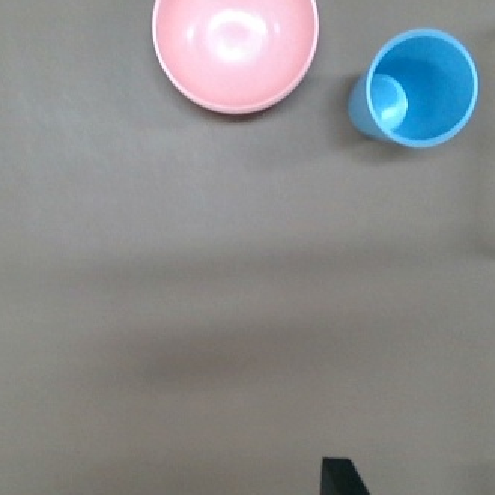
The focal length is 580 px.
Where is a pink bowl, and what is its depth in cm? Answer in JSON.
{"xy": [235, 14], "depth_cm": 51.1}
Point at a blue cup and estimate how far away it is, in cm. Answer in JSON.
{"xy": [416, 98], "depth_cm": 51.3}
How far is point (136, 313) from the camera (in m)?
0.558
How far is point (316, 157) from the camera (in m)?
0.540
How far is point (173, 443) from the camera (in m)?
0.575
